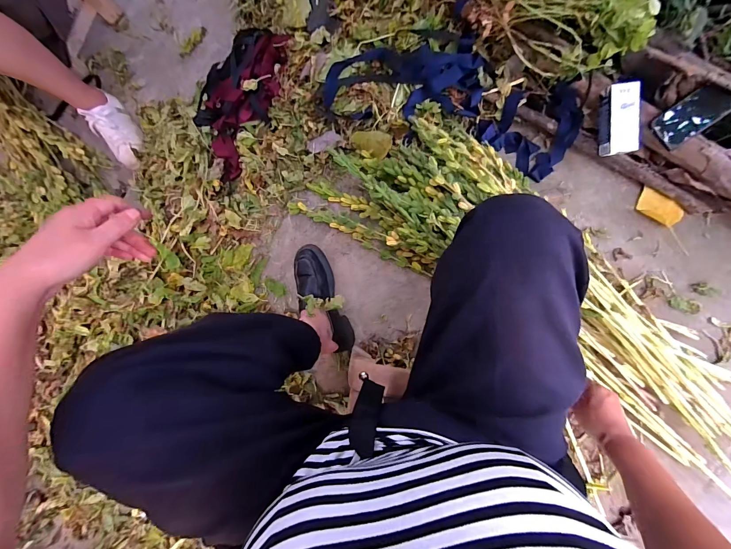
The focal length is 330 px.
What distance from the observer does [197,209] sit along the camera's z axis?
751 mm

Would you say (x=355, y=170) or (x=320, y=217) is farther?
(x=320, y=217)

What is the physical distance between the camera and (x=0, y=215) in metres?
0.829

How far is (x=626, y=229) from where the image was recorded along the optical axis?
70.6 centimetres

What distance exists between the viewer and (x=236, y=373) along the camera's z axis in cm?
43.5

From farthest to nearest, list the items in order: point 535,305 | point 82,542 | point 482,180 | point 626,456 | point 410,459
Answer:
point 82,542, point 482,180, point 626,456, point 535,305, point 410,459

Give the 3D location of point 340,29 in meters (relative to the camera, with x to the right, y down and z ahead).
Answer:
(-0.052, -0.501, 0.672)

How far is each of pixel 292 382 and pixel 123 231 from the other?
1.638 ft

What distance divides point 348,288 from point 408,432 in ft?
1.465

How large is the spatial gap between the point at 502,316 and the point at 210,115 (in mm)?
765

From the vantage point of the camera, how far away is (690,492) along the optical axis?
2.133 feet

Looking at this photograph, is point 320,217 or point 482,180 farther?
point 320,217

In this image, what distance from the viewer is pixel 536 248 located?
296mm

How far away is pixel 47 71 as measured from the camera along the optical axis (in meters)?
0.665

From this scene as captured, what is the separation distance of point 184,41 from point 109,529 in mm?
1146

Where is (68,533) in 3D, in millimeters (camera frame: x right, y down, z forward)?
(-680, 593, 751)

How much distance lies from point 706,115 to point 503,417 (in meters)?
0.744

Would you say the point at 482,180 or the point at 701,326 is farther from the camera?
the point at 701,326

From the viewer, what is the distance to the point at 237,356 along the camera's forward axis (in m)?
0.460

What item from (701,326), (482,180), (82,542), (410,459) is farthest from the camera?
(82,542)

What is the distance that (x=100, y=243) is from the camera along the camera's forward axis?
32.7 centimetres

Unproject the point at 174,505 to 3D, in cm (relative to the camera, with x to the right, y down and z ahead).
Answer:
(-18.4, 22.3, 31.6)

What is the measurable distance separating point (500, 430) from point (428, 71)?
2.195 ft
